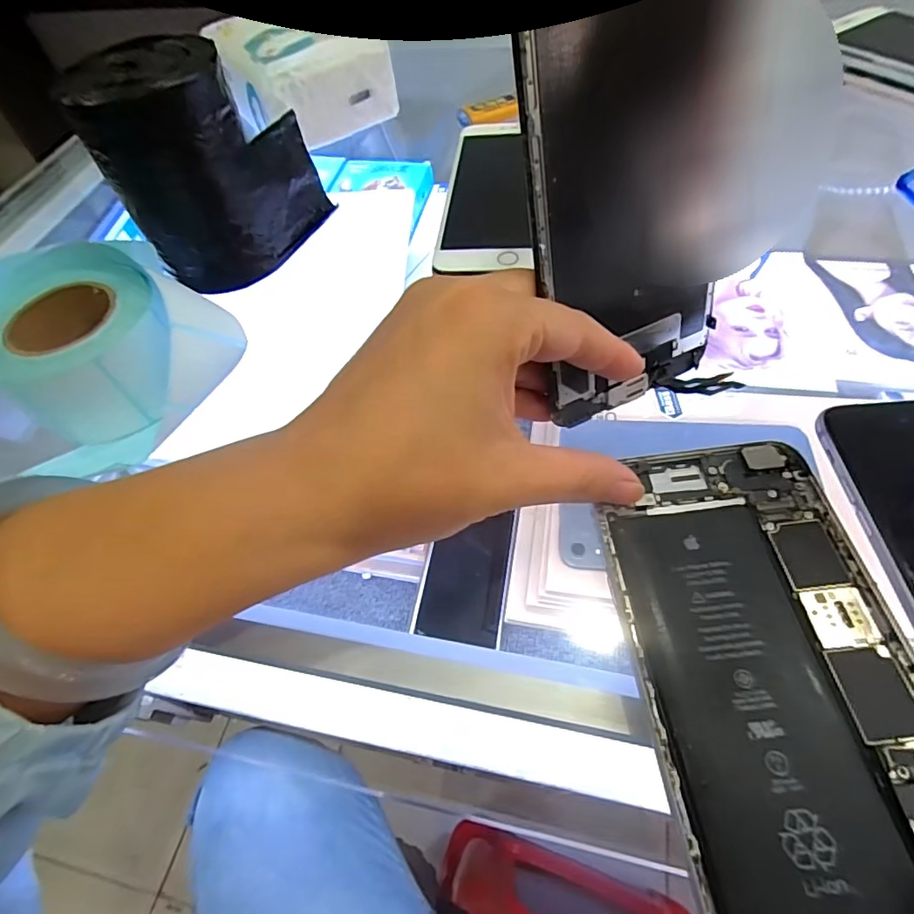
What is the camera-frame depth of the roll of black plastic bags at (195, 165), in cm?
25.3
